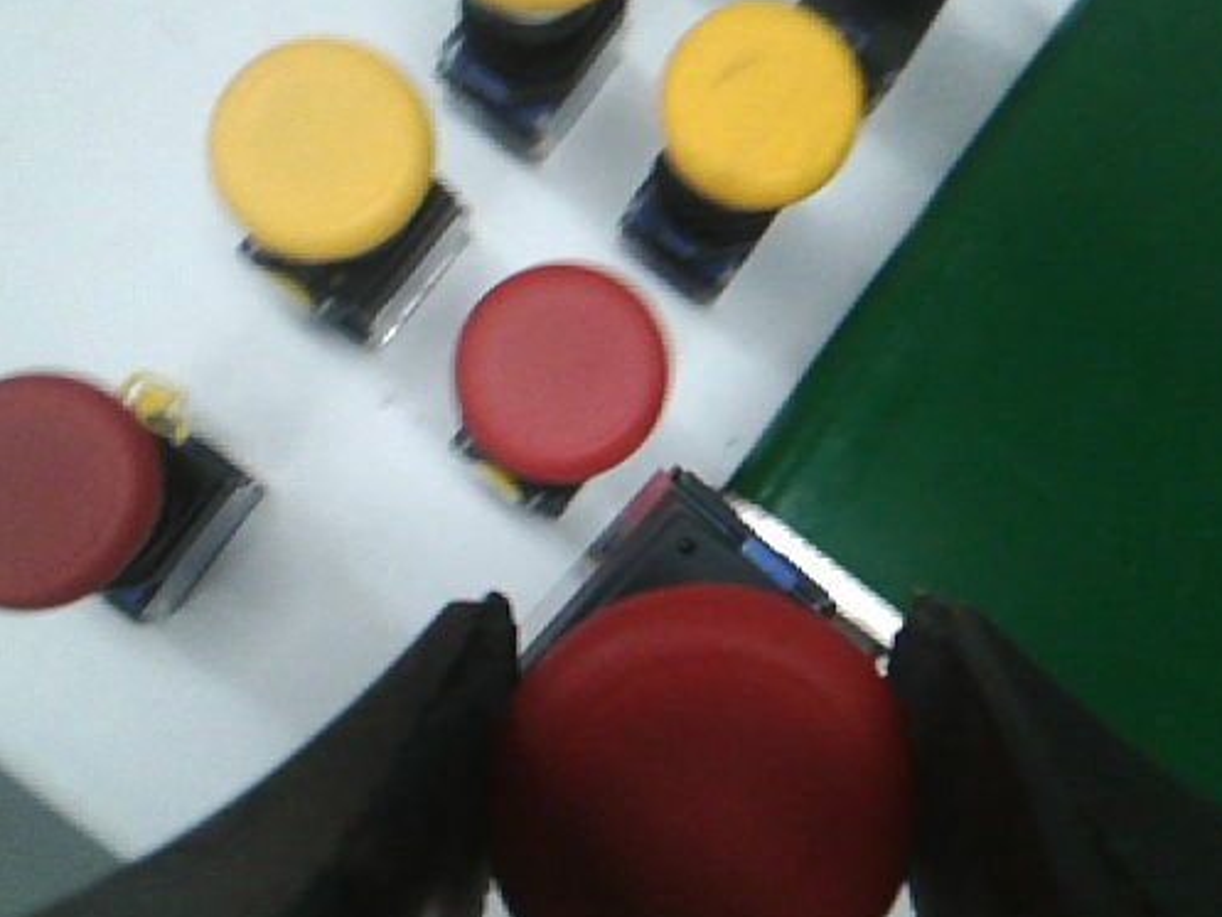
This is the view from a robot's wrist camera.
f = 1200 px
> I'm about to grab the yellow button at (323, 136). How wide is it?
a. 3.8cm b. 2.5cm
a. 3.8cm
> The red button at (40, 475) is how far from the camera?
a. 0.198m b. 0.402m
a. 0.198m
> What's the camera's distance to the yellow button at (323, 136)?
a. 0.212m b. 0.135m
a. 0.212m
